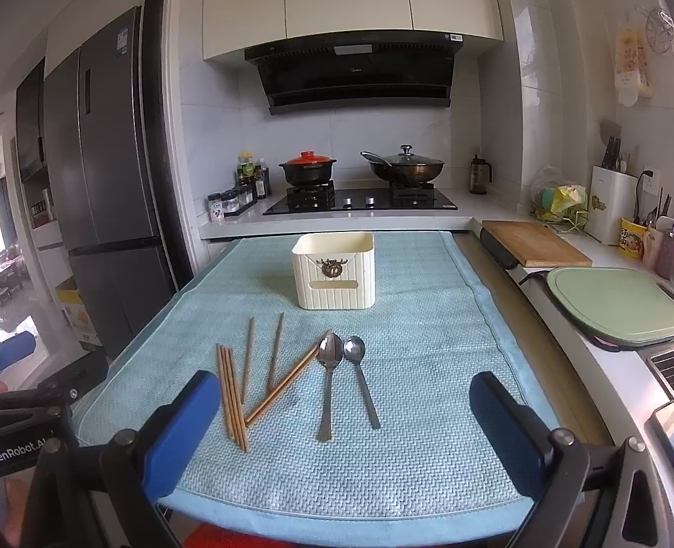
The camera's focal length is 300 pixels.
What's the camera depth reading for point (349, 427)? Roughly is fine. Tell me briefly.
Maybe 0.36 meters.
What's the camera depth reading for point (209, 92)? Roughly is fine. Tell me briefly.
Maybe 1.09 meters.
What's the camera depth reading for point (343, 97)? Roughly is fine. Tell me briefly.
Maybe 1.28 meters.
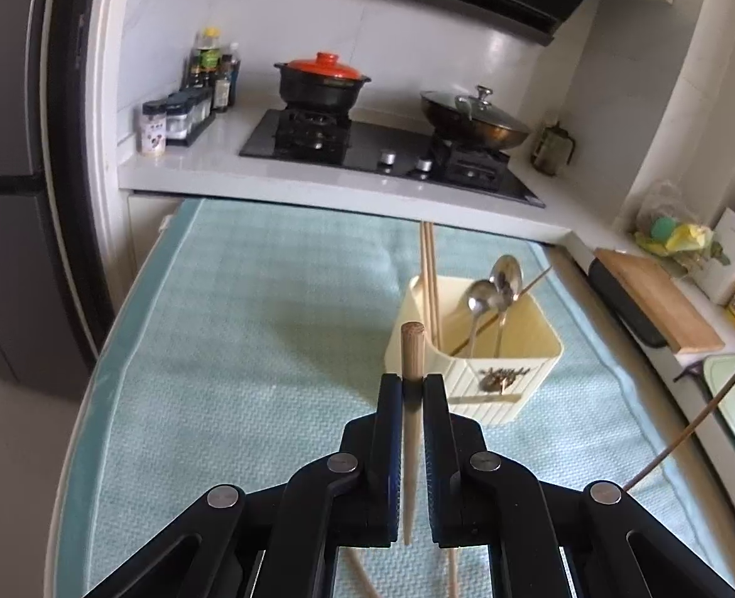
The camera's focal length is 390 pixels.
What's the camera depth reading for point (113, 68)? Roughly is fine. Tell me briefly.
Maybe 0.49 meters.
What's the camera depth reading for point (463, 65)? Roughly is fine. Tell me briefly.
Maybe 1.09 meters.
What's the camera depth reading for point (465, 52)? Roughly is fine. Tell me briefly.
Maybe 1.06 meters.
